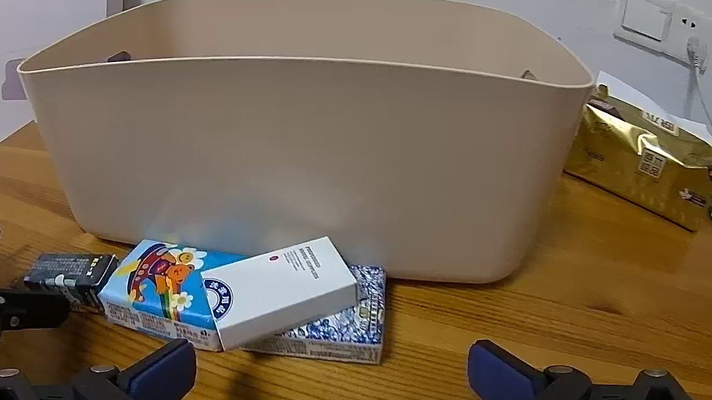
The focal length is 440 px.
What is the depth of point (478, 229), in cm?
18.8
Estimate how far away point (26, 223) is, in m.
0.26
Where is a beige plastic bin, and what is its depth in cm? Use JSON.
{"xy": [261, 121], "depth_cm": 15.9}
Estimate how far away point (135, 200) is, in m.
0.20
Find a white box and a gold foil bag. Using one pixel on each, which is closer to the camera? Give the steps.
White box: at (281, 289), depth ≈ 17.1 cm
Gold foil bag: at (632, 152), depth ≈ 27.5 cm
Comparison: 17.1 < 27.5
Answer: white box
